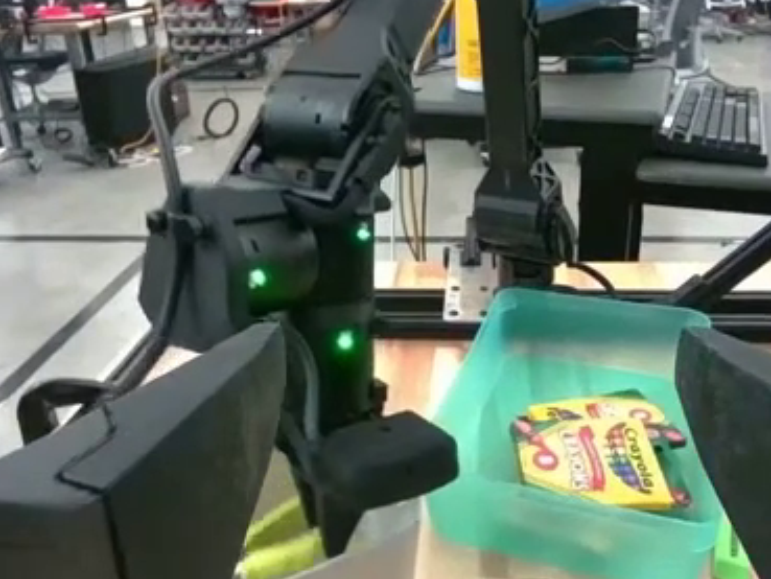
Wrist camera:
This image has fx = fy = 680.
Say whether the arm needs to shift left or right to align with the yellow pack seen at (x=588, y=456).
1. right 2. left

1.

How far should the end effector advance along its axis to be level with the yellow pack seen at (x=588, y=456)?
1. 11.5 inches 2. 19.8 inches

1.

